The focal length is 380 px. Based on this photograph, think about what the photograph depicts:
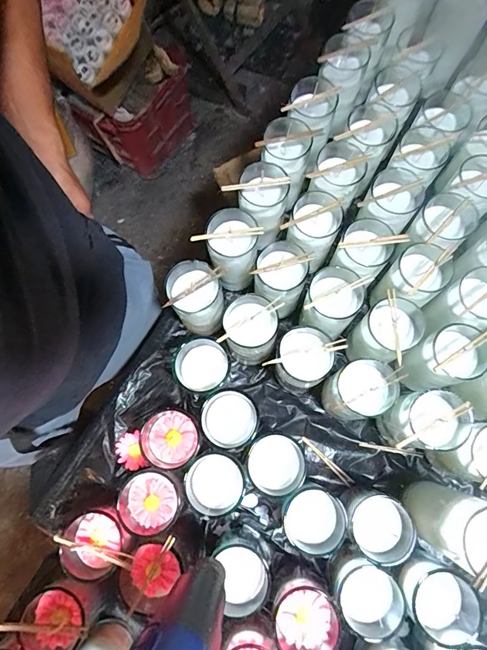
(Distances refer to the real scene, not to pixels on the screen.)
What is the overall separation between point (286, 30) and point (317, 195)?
1.47 meters

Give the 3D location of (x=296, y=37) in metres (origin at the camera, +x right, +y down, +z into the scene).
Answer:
(0.205, -1.114, 1.471)

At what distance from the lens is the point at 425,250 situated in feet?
1.58

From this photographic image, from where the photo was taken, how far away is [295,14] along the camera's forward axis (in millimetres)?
1471

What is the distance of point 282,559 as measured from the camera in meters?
0.49

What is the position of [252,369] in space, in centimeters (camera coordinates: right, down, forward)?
(1.4, 6.5, 55.2)

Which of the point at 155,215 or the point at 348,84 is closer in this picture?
the point at 348,84

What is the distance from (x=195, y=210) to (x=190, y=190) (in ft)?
0.33

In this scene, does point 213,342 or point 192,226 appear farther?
point 192,226

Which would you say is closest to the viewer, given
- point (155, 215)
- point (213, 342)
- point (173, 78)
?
point (213, 342)

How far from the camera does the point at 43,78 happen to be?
41.0 cm

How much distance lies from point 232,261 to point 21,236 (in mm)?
250

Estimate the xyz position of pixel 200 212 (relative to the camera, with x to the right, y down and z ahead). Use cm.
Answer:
(-15.7, -41.2, 139.3)

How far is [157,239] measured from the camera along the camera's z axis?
1.41m

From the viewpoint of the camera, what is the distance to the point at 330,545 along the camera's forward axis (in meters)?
0.42

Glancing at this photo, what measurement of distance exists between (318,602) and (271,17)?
1.78 meters

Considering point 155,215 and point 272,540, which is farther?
point 155,215

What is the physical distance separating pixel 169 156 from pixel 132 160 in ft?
0.66

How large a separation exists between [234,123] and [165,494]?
140.5cm

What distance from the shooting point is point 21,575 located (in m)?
1.12

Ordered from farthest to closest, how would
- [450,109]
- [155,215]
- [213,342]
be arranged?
[155,215] → [450,109] → [213,342]

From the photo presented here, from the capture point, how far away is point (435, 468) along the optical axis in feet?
1.69

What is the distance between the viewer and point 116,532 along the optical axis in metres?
0.43
